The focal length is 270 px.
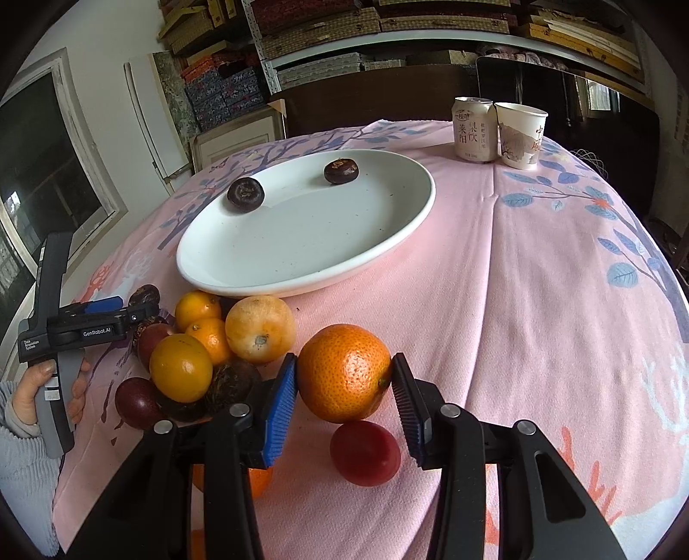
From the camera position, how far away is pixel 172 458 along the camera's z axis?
0.05 m

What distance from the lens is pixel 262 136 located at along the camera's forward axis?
1069mm

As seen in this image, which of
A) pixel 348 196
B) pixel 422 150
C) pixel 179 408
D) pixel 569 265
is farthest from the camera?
pixel 422 150

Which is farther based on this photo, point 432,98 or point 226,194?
point 432,98

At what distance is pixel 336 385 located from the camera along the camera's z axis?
0.318 feet

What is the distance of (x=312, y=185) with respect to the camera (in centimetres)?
31.3

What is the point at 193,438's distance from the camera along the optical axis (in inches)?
2.50

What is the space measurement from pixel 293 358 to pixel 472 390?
9.0 centimetres

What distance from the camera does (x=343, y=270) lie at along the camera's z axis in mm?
151

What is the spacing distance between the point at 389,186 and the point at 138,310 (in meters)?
0.28

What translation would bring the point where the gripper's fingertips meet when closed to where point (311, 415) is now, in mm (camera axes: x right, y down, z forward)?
(-19, 28, 0)

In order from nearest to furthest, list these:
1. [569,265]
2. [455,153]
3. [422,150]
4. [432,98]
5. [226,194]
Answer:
[569,265] → [226,194] → [455,153] → [422,150] → [432,98]

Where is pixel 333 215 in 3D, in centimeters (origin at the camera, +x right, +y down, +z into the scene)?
(-1.2, -7.7, 25.2)

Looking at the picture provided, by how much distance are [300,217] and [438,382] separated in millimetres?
207

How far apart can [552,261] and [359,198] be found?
0.19m

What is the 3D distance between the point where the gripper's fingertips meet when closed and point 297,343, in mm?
50

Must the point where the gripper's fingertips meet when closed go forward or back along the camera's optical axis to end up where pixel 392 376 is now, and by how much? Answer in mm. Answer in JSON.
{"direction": "back", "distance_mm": 22}

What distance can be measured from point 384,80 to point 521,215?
1.01 m

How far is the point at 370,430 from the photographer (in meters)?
0.10

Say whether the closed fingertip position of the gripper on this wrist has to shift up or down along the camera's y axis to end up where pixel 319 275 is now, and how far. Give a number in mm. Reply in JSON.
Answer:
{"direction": "up", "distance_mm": 47}

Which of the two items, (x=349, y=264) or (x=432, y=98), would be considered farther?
(x=432, y=98)

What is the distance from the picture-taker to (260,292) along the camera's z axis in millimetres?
151

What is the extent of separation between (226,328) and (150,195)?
1.47 m

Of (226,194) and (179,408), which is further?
(226,194)

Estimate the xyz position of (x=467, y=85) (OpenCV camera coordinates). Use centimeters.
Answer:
(47.7, -81.6, 72.0)

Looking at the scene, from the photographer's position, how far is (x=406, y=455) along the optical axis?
10.4cm

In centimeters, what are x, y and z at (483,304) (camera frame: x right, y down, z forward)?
(8.6, 0.7, 15.1)
